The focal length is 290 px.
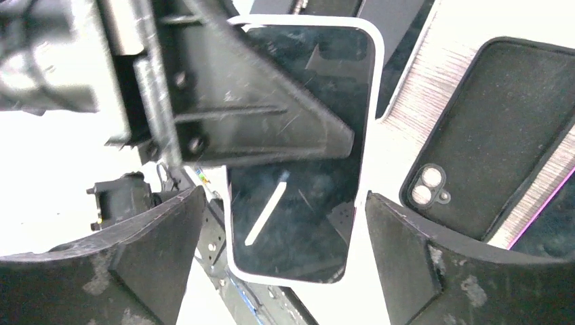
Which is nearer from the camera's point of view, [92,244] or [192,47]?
[92,244]

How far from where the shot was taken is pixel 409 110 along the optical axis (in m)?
0.267

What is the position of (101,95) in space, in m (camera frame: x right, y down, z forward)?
(-0.074, -0.027, 0.114)

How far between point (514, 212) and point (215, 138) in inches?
8.69

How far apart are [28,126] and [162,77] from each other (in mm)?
626

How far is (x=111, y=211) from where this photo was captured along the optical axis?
362mm

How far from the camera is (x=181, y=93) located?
0.411 feet

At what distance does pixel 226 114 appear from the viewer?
129 millimetres

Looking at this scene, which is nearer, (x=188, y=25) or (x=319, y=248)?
(x=188, y=25)

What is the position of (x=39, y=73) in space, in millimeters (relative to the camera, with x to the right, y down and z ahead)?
(-107, -39, 124)

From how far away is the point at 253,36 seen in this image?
0.424 ft

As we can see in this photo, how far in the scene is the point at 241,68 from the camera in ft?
0.407

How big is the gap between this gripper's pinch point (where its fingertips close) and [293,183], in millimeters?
9

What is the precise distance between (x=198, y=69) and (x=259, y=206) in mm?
77

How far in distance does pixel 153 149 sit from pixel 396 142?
0.709ft

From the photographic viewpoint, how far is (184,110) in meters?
0.127

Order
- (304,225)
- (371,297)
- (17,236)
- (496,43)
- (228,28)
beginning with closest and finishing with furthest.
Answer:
1. (228,28)
2. (304,225)
3. (496,43)
4. (371,297)
5. (17,236)

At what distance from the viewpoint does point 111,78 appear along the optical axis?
0.111m

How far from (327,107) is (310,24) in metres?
0.036

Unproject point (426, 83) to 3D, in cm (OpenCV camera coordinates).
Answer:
(12.1, -7.1, 25.8)

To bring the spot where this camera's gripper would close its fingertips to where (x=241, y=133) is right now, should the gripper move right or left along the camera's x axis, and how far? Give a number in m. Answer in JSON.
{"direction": "left", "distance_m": 0.019}

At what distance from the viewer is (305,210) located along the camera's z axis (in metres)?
0.157

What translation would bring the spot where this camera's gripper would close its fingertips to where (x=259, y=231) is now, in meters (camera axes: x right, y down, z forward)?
(-0.014, 0.022, 0.018)

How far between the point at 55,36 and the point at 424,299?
0.167 meters

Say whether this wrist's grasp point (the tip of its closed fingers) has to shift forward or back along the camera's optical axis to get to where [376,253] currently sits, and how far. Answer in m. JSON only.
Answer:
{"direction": "back", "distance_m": 0.018}

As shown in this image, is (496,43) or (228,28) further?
(496,43)

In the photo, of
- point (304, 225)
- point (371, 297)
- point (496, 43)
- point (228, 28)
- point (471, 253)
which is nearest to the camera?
point (471, 253)
